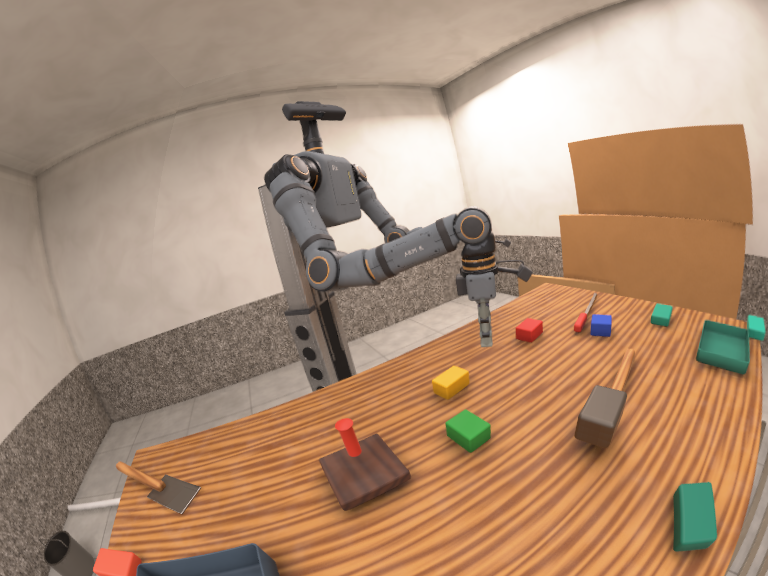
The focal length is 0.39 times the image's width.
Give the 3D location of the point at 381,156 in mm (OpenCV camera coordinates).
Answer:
(-26, -1344, 2822)

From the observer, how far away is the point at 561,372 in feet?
1.864

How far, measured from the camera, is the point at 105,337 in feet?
6.039

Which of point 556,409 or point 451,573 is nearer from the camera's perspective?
point 451,573

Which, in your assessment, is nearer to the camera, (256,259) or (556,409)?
(556,409)

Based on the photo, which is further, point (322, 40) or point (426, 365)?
point (322, 40)

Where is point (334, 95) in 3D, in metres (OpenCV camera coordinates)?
(-0.494, -1.920, 2.494)

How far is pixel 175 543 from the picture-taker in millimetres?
278

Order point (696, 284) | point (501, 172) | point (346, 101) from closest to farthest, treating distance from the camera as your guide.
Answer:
point (696, 284) < point (346, 101) < point (501, 172)

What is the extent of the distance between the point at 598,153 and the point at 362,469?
2.248m

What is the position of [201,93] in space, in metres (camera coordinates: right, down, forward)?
(-1.517, -1.617, 1.754)

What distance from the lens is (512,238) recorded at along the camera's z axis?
9.618 ft

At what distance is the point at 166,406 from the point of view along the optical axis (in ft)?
7.145

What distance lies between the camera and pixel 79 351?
1.696 metres

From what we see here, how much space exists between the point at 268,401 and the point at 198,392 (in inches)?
34.69

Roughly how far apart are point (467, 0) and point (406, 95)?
1608mm

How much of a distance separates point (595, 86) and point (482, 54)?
45.93 inches

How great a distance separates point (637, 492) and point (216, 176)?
2.936m

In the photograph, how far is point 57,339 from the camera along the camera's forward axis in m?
1.430

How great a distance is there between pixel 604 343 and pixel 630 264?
148.2cm

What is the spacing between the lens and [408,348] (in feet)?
8.423

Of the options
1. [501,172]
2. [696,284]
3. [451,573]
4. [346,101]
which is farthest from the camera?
[501,172]

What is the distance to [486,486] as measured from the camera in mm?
361
